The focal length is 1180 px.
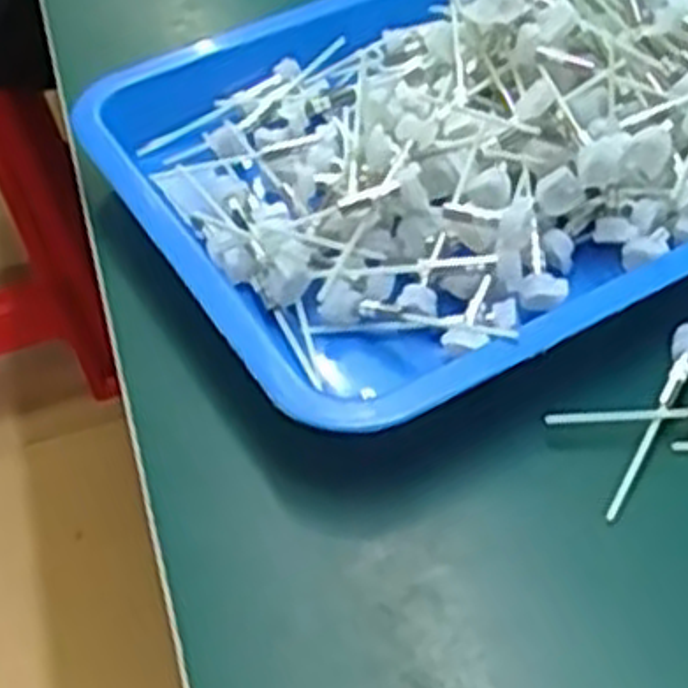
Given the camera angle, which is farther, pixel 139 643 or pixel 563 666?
pixel 139 643

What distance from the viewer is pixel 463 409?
44.2 centimetres

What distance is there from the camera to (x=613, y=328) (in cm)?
46.5

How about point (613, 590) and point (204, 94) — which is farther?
point (204, 94)

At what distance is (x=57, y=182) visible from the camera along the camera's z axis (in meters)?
1.298

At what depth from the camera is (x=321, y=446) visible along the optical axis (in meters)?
0.436

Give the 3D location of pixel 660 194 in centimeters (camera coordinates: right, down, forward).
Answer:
(13.4, -6.3, 49.1)

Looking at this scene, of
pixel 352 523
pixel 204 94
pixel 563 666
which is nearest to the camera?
pixel 563 666

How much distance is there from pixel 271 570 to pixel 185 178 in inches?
8.34

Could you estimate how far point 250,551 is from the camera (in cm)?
40.8

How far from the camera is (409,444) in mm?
438

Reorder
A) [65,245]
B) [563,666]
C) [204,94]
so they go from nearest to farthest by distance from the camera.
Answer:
[563,666] → [204,94] → [65,245]

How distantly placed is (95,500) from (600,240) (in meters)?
1.034

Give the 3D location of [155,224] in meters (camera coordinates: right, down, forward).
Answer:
(-0.078, -0.050, 0.494)

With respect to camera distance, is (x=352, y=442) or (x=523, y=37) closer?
(x=352, y=442)

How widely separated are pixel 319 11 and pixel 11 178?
772mm

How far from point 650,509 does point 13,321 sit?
111.6cm

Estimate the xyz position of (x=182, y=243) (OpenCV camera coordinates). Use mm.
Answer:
(-67, -42, 492)

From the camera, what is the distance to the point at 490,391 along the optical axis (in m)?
0.448

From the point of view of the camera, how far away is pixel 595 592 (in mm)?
385

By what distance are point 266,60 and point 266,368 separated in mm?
223

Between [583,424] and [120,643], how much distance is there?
41.50 inches

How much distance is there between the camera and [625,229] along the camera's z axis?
48.4 cm
